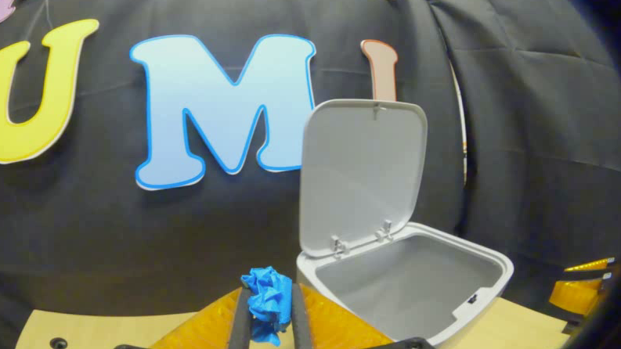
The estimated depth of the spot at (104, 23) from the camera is 29.3 cm.
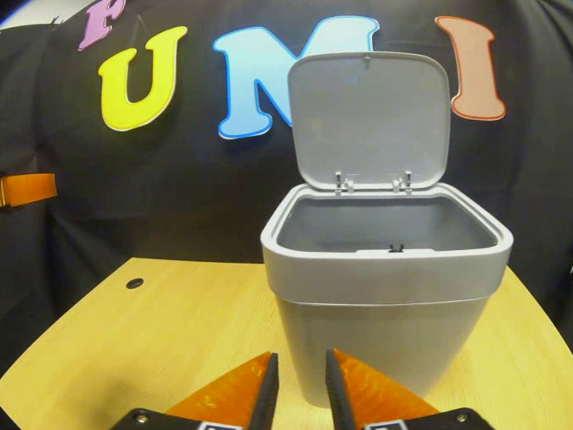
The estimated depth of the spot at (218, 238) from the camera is 66.8 cm.
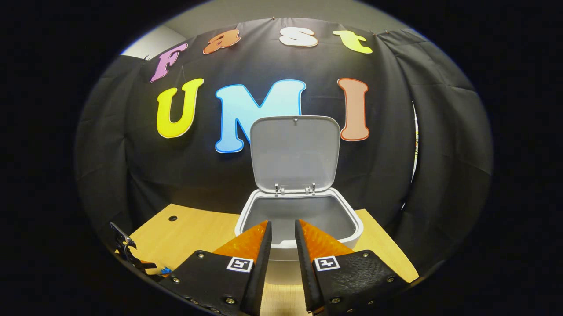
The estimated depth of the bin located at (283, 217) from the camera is 36.3 cm.
